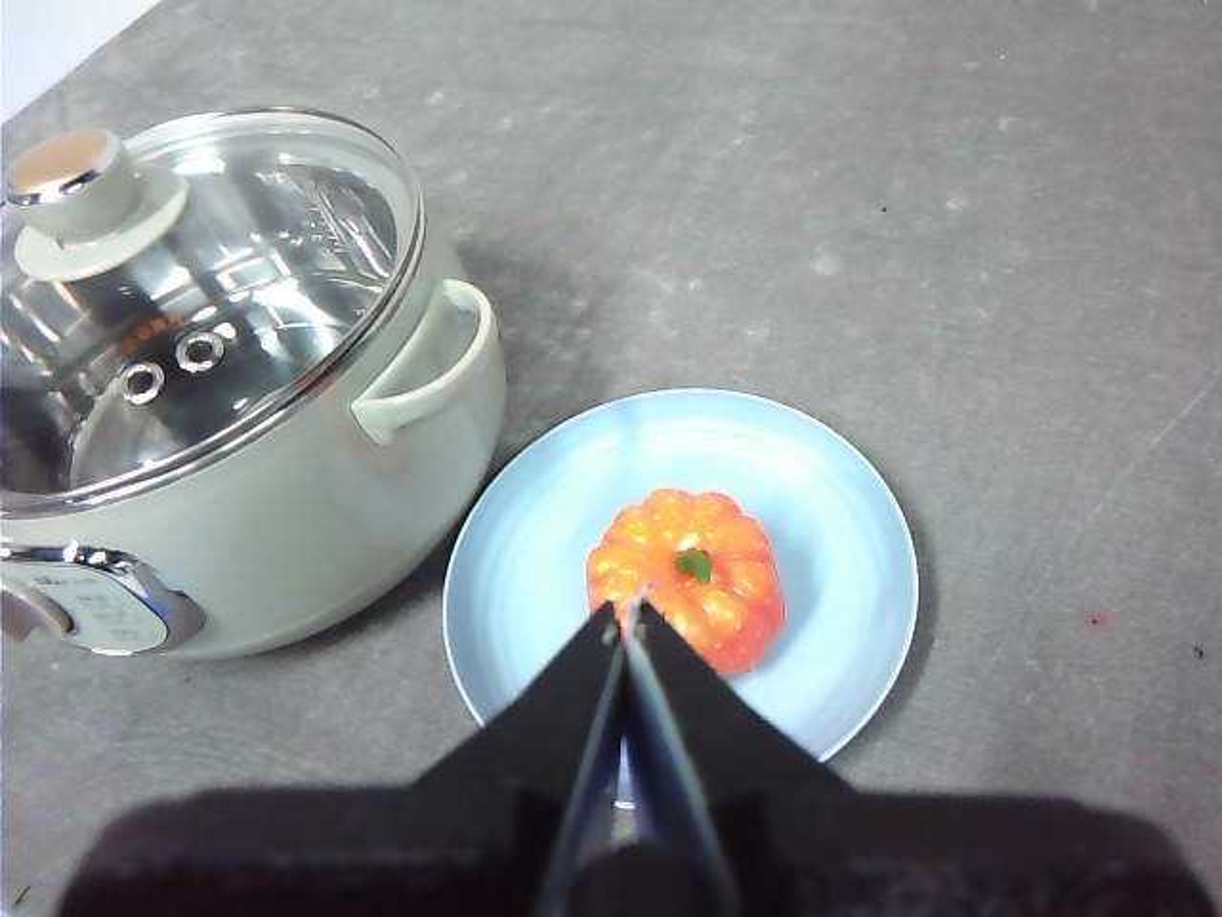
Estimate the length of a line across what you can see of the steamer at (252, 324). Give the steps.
Real span ≈ 25.8 cm
Endpoints: (252, 109), (252, 652)
Span in pixels = 652 - 109 = 543 px
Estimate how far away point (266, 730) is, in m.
0.38
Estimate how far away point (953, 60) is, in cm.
58.6
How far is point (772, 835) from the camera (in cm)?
5.6
